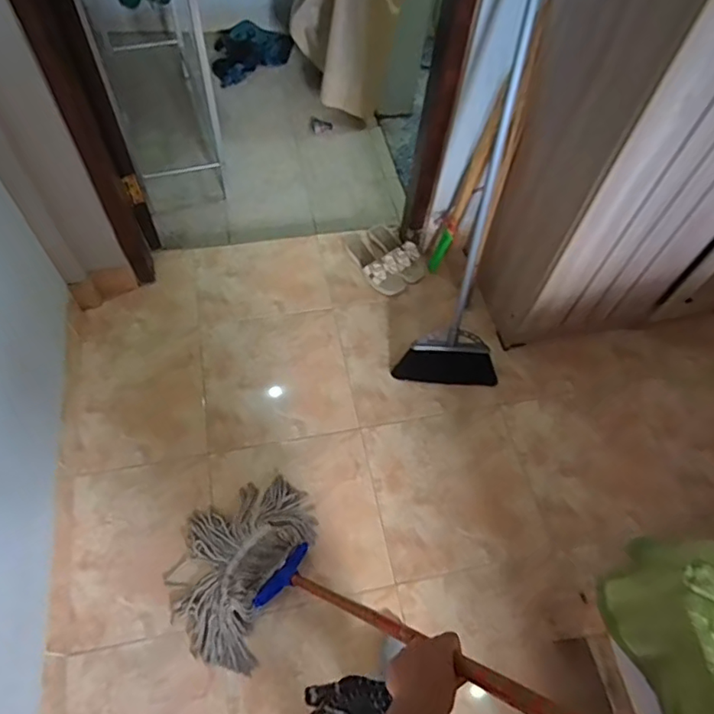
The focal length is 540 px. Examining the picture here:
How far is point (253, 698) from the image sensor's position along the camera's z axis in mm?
1140

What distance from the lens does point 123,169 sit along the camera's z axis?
148.7cm

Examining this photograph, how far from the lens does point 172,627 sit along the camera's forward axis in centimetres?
119.0

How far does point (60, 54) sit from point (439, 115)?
0.900 m

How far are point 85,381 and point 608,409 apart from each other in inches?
57.40

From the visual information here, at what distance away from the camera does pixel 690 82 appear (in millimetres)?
947

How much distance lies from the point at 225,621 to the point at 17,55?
1227 mm

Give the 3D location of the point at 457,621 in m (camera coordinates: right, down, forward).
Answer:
(0.230, 0.605, 1.244)

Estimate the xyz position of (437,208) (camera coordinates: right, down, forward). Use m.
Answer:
(0.244, -0.449, 1.644)

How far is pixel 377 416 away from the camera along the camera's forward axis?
1.518 meters

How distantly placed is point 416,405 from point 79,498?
0.899m

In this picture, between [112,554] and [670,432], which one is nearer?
[112,554]

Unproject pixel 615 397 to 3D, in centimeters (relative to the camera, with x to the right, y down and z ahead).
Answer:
(72.7, 11.3, 152.8)

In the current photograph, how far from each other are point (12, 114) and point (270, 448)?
0.937 m

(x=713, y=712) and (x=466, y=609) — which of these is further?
(x=466, y=609)

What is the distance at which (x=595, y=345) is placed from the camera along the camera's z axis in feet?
5.037

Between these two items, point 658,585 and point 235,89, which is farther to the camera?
point 235,89

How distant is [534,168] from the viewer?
1351mm

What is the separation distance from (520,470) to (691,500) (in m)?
0.466

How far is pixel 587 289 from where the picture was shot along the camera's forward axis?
144.5 cm

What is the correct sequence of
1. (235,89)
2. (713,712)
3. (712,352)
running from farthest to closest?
(235,89)
(712,352)
(713,712)

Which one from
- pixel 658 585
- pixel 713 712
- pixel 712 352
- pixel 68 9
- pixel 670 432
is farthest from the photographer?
pixel 712 352

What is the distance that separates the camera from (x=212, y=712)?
1.127 metres
